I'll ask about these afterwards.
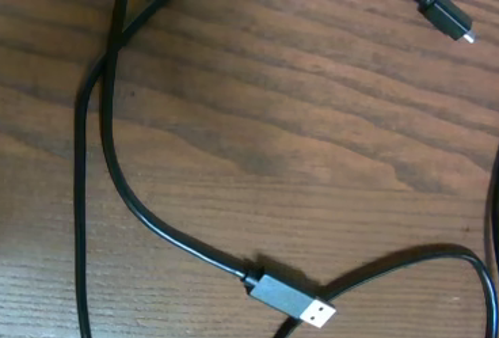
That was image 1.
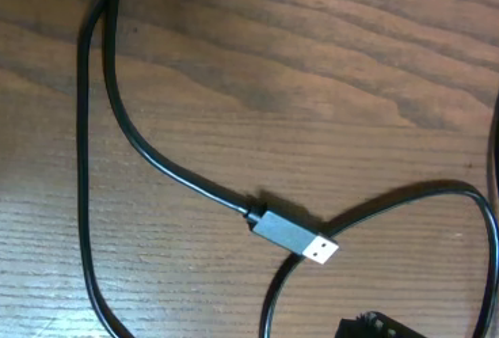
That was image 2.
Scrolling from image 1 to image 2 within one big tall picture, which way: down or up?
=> down
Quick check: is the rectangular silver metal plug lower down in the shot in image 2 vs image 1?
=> no
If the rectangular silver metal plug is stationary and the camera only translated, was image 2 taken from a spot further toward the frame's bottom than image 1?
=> yes
